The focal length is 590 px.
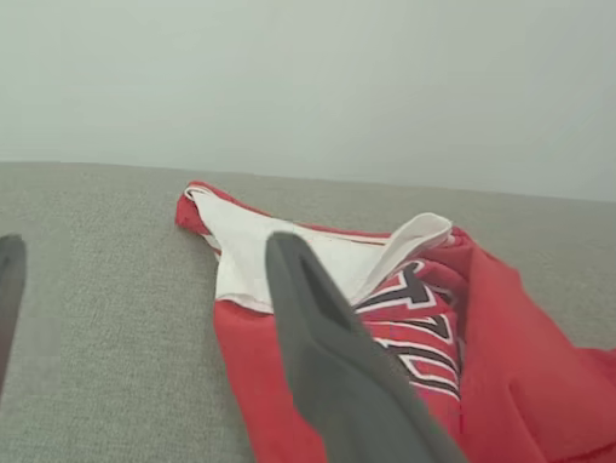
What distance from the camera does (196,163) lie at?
2.172 ft

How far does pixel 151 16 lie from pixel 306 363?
0.575 meters

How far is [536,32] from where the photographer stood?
0.640 metres

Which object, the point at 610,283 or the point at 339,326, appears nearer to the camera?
the point at 339,326

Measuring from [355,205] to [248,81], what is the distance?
23.7cm

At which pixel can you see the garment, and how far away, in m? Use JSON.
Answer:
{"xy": [525, 393], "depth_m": 0.229}

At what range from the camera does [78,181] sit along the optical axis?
1.493 feet

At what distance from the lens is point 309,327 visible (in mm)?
90

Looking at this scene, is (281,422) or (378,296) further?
(378,296)

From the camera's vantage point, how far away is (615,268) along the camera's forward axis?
16.58 inches

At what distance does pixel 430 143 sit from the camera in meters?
0.680

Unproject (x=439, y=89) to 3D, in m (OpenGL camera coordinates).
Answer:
(0.128, 0.144, -0.655)

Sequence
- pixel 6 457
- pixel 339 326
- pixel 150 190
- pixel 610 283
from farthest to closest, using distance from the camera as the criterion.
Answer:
1. pixel 150 190
2. pixel 610 283
3. pixel 6 457
4. pixel 339 326

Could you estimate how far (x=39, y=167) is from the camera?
47.6cm

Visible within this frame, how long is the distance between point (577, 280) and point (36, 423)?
12.56 inches

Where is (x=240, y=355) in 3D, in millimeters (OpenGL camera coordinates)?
(-28, -53, -253)

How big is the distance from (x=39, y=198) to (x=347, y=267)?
24.0 centimetres

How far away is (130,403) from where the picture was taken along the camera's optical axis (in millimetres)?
256
